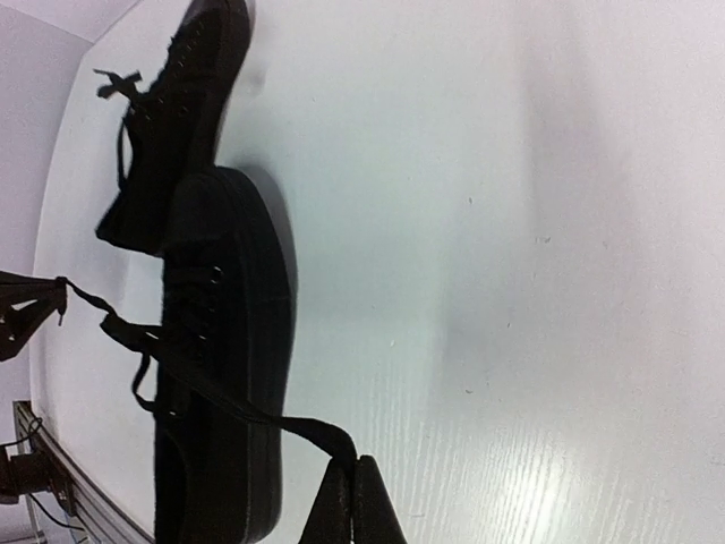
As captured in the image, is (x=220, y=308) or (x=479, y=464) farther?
(x=220, y=308)

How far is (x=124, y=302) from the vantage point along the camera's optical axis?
1.096 feet

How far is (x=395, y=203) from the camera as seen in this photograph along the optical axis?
0.655ft

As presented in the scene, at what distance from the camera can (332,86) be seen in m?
0.230

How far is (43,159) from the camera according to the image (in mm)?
573

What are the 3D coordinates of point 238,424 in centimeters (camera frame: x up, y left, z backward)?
(-8.4, 6.4, -19.9)

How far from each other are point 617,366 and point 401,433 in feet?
0.357

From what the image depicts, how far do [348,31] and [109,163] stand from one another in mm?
334

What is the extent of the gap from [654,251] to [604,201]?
32 mm

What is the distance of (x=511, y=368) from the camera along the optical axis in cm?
16.2

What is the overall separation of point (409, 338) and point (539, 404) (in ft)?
0.231

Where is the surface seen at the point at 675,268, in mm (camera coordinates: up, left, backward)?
(2, -138, -128)

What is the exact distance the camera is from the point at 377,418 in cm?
19.3

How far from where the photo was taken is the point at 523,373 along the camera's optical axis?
0.522 ft

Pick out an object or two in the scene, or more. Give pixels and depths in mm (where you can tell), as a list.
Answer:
- aluminium rail (95, 501): 350 mm
- thin black lace (228, 397)

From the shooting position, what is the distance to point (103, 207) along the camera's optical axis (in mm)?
384

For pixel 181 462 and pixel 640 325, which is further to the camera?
pixel 181 462

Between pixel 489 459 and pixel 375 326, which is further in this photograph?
pixel 375 326
